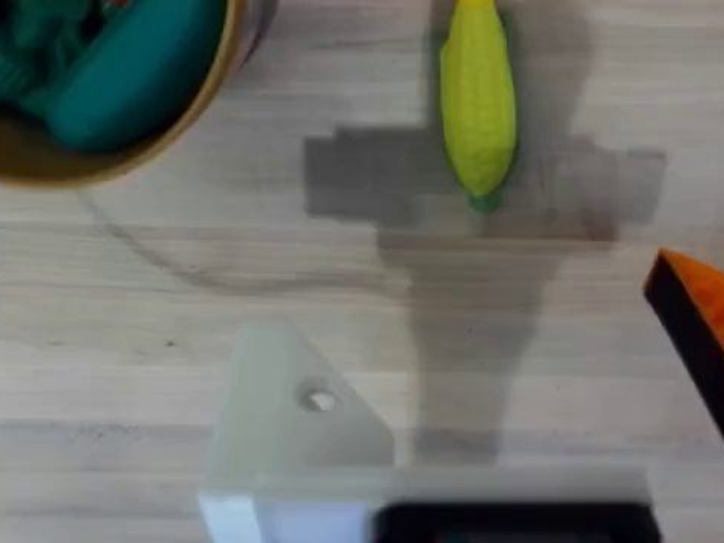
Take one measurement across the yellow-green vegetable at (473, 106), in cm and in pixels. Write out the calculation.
Real size ≈ 3.3 cm
Edge pixels: (441, 109), (516, 104)
Apparent size = √((516 − 441)² + (109 − 104)²) = 75 px
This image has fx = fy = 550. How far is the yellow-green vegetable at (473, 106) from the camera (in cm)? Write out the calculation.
Depth = focal length × real size / apparent size = 550 × 3.3 / 75 = 24.2 cm
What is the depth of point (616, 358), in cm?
32.4
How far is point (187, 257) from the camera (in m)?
0.301
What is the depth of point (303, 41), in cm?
26.5
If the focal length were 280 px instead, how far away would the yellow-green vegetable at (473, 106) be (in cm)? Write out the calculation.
Depth = focal length × real size / apparent size = 280 × 3.3 / 75 = 12.3 cm
